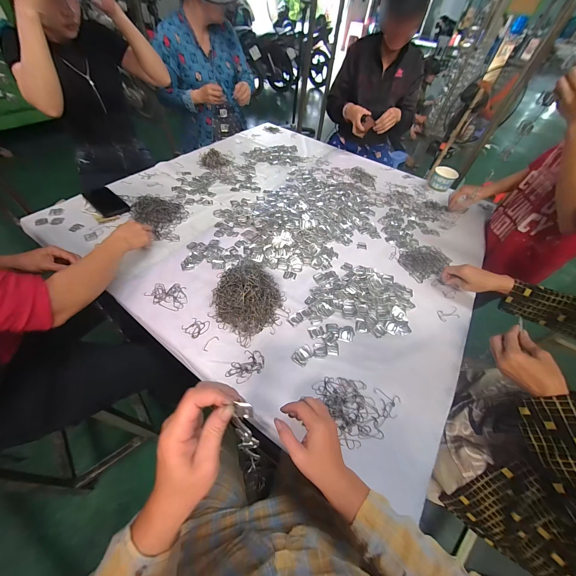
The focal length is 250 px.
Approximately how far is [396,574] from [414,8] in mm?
1678

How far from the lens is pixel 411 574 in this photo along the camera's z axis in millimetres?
279

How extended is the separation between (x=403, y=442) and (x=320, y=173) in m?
1.00

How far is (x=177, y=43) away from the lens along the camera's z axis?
3.501ft

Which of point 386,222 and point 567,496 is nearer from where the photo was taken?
point 567,496

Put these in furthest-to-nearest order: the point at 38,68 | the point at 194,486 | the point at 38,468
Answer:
the point at 38,468
the point at 38,68
the point at 194,486

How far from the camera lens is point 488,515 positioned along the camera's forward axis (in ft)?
1.59

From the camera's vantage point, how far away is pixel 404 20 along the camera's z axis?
1040 millimetres

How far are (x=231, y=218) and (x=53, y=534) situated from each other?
1258 mm

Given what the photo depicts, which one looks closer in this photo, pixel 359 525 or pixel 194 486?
pixel 194 486

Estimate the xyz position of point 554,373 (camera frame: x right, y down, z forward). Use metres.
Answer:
(0.434, 0.140, 0.403)

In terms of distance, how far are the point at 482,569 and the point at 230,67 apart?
7.715 ft

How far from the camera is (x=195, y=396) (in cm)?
24.1

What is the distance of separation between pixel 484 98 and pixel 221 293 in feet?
7.74

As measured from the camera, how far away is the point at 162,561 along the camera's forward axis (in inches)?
9.04

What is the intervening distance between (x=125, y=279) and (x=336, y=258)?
0.58m

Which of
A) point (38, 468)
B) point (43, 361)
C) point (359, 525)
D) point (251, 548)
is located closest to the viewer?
point (359, 525)

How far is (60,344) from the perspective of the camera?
1.839 ft

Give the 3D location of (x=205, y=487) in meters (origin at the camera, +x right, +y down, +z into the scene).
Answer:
(-0.078, 0.190, 0.235)

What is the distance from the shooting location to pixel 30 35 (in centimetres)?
65.3

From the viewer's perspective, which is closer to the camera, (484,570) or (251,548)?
(251,548)

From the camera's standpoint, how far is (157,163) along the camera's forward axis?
1.01 meters

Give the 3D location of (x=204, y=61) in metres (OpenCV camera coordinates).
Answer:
(-0.384, -1.042, 1.141)
